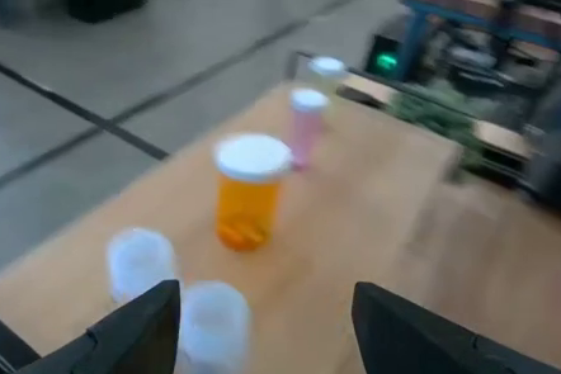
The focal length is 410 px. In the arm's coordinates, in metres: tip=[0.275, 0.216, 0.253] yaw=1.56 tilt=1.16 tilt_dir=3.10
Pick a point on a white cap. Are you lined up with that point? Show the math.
White cap: pixel (253, 156)
Where the gripper would land, going straight down: below the picture
Error right in the picture ≈ 0.002 m
Error up in the picture ≈ 0.146 m
Picture right, in the arm's axes = (cos(yaw), sin(yaw)) = (cos(1.56), sin(1.56)) = (0.011, 1.000)
Picture up, in the arm's axes = (-sin(yaw), cos(yaw)) = (-1.000, 0.011)
Move = error right × picture right + error up × picture up = 0.002 × (0.011, 1.000) + 0.146 × (-1.000, 0.011) = (-0.146, 0.004) m
New position = tip + move = (0.275, 0.216) + (-0.146, 0.004) = (0.129, 0.220) m
Distance to move = √((-0.146)² + 0.004²) = 0.146 m
Lined up (within 0.02 m)? 0.146 ≥ 0.02, so no
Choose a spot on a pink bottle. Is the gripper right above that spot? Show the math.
Pink bottle: pixel (309, 100)
Where the gripper would land, going straight down: below the picture
Error right in the picture ≈ 0.048 m
Error up in the picture ≈ 0.237 m
Picture right, in the arm's axes = (cos(yaw), sin(yaw)) = (cos(1.56), sin(1.56)) = (0.011, 1.000)
Picture up, in the arm's axes = (-sin(yaw), cos(yaw)) = (-1.000, 0.011)
Move = error right × picture right + error up × picture up = 0.048 × (0.011, 1.000) + 0.237 × (-1.000, 0.011) = (-0.236, 0.051) m
New position = tip + move = (0.275, 0.216) + (-0.236, 0.051) = (0.039, 0.267) m
Distance to move = √((-0.236)² + 0.051²) = 0.241 m
Lined up (within 0.02 m)? 0.241 ≥ 0.02, so no
